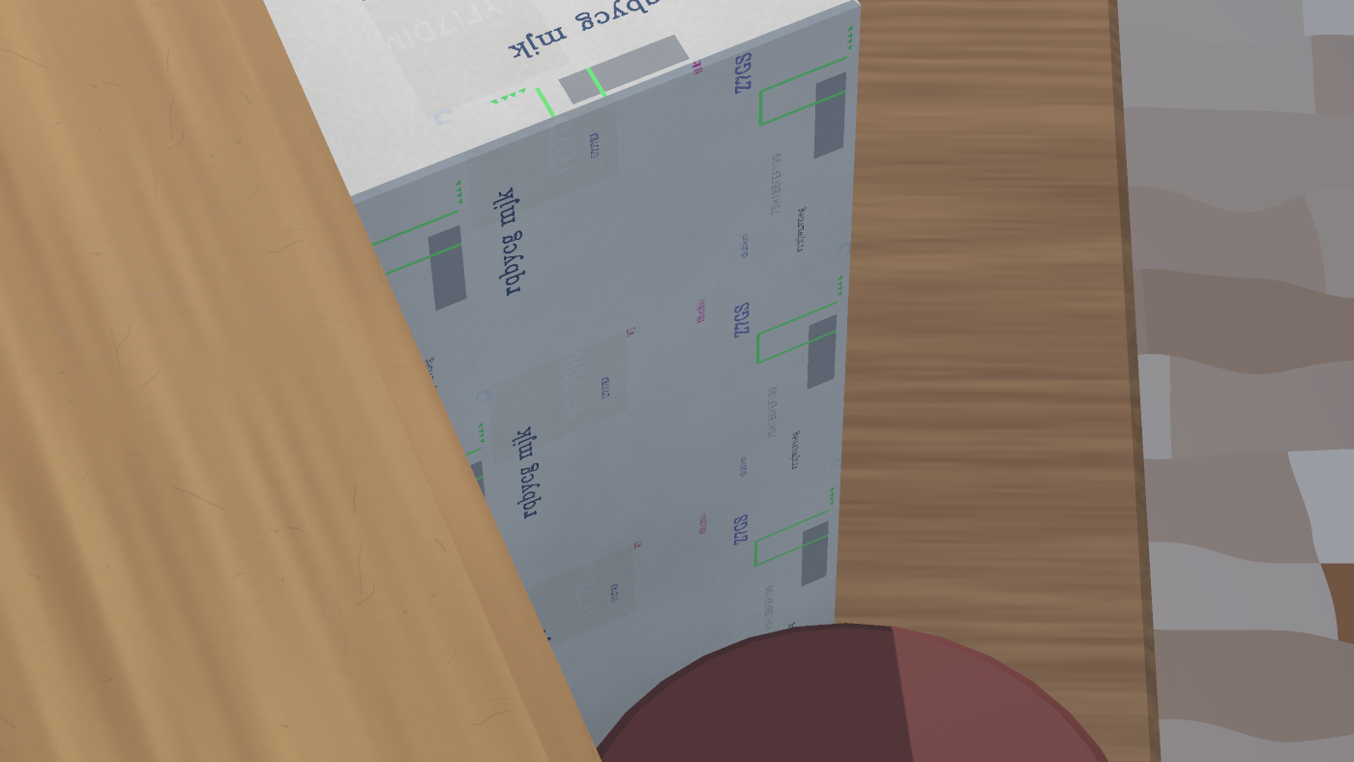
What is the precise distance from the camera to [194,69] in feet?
1.23

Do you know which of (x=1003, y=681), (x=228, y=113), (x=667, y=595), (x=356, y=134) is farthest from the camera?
(x=667, y=595)

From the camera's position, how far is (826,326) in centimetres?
58.4

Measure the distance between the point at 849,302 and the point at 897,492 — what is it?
41mm

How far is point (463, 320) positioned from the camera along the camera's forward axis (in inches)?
21.25

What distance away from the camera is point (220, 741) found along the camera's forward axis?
33.4 cm

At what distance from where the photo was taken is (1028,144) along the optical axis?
736 millimetres

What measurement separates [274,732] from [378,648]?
0.45 inches

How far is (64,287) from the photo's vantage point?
14.18 inches

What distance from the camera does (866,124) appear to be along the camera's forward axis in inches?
29.08

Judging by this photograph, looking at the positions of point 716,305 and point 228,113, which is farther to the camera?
point 716,305

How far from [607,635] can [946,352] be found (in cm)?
11.2

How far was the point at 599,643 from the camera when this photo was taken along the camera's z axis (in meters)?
0.63

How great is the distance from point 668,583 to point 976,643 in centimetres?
7.7

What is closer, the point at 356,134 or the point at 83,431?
the point at 83,431

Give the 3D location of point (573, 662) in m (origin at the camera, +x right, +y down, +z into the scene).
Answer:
(-0.016, 0.044, 0.627)

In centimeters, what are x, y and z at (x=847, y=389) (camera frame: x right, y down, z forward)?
(3.0, 0.1, 70.6)

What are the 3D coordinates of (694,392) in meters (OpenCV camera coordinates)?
(0.003, 0.002, 0.581)

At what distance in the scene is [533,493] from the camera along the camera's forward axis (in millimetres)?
582

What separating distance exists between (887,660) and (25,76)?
0.21 metres

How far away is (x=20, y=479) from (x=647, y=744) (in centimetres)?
21.2

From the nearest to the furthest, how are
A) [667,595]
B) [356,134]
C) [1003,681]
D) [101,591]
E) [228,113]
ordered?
1. [101,591]
2. [228,113]
3. [356,134]
4. [1003,681]
5. [667,595]

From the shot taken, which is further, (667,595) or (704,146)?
(667,595)
